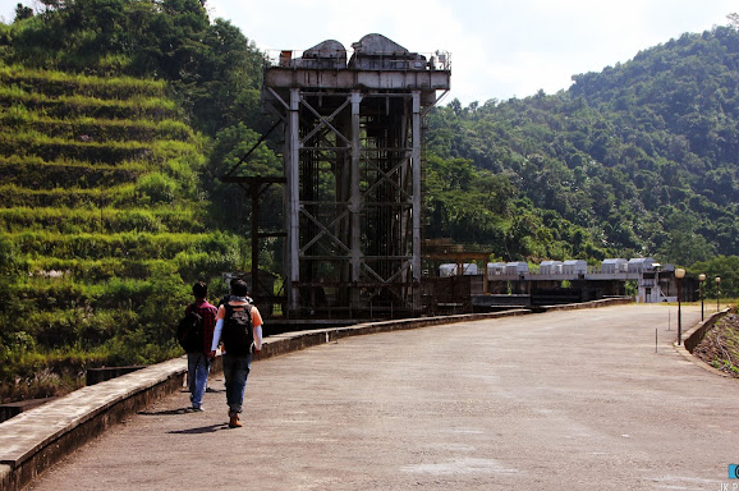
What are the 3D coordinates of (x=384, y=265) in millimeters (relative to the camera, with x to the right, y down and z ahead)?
(727, 979, 46503)

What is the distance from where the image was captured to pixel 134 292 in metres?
71.4

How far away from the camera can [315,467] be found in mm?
8310

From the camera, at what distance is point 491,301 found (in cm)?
7445

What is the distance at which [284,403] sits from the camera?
12826 mm

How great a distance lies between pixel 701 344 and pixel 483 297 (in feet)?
128

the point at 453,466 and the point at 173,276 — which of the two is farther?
the point at 173,276

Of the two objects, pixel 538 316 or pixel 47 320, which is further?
pixel 47 320

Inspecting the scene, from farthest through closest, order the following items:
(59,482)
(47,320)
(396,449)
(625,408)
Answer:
(47,320), (625,408), (396,449), (59,482)

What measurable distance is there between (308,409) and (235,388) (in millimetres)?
1806

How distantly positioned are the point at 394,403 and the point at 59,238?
6854cm

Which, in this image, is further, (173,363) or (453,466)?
(173,363)

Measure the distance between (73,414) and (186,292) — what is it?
207ft

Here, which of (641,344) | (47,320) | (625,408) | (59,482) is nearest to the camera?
(59,482)

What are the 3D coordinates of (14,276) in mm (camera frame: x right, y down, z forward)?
(-26267, 2318, 69632)

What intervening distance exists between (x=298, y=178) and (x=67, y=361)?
100 feet

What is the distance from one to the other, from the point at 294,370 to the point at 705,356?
1982 cm

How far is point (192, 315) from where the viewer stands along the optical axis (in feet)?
39.1

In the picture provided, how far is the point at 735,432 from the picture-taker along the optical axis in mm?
10889

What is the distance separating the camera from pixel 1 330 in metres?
65.6

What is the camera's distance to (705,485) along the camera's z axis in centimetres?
777

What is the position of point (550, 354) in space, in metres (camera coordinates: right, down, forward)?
(4.39, 2.65, 22.80)

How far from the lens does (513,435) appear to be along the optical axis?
1024 cm
